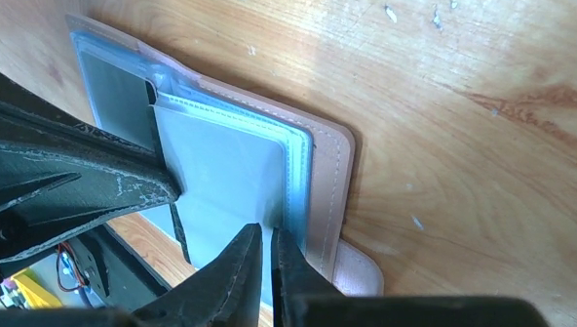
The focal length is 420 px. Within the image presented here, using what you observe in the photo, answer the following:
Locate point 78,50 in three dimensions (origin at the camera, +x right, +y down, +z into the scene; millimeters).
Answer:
(-94, -51, 189)

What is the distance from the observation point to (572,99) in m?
0.078

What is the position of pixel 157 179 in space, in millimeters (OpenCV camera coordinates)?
(-50, 6, 159)

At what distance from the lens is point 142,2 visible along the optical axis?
159mm

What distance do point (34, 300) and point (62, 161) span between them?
0.676 metres

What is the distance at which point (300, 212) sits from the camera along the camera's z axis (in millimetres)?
136

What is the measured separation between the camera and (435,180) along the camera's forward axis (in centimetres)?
10.5

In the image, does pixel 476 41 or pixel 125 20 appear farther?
pixel 125 20

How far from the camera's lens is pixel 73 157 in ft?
0.480

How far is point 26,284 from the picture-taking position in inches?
26.89

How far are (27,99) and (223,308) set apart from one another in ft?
0.400

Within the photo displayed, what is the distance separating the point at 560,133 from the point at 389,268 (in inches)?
2.54

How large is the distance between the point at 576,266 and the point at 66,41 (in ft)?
0.791

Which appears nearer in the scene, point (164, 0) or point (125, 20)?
point (164, 0)

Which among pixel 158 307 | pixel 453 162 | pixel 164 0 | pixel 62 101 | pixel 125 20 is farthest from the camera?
pixel 62 101

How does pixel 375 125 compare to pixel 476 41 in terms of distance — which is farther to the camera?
pixel 375 125

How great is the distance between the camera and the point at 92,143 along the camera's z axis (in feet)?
0.510

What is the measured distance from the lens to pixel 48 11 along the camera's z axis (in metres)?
0.223

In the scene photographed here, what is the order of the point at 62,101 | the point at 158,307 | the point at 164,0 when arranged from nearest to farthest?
the point at 158,307, the point at 164,0, the point at 62,101

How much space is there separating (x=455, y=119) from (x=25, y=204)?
15.9 cm

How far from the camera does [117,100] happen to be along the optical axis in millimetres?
181

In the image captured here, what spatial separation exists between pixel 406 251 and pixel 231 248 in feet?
0.167

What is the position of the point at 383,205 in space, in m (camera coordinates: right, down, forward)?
(0.027, 0.012, 0.120)
